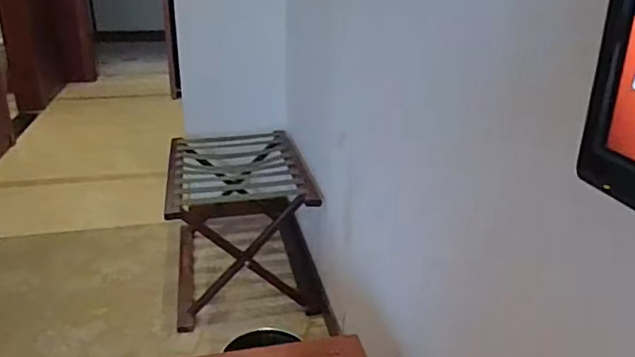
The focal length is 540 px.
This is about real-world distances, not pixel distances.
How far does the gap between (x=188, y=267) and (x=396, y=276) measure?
1.04 metres

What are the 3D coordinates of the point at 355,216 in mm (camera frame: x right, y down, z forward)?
(99, 97, 1379)

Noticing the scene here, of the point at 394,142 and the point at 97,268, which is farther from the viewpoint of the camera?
the point at 97,268

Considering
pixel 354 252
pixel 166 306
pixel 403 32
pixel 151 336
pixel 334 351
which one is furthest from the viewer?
pixel 166 306

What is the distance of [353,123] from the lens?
1364mm

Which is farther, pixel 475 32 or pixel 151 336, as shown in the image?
pixel 151 336

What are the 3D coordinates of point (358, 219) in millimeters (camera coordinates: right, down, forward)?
(105, 103, 1363)

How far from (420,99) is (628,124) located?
2.991 feet

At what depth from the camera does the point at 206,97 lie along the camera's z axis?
6.865 feet

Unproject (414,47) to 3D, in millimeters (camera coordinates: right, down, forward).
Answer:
(217, -293, 1200)

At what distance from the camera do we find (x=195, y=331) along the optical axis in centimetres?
167.1

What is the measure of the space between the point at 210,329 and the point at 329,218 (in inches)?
20.38

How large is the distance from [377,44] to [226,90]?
98.2 centimetres

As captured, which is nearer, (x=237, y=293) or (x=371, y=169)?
(x=371, y=169)

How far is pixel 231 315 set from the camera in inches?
70.02

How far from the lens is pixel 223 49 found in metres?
2.05

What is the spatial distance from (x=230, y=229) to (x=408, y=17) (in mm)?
1334

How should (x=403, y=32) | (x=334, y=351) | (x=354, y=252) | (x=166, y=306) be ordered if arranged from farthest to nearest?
(x=166, y=306) > (x=354, y=252) > (x=403, y=32) > (x=334, y=351)

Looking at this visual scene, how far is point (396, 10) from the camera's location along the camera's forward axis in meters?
1.20

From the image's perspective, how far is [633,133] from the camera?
1.040ft

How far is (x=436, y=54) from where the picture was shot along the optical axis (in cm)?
116.3

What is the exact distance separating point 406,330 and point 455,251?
7.93 inches

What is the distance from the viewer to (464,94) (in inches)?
44.18
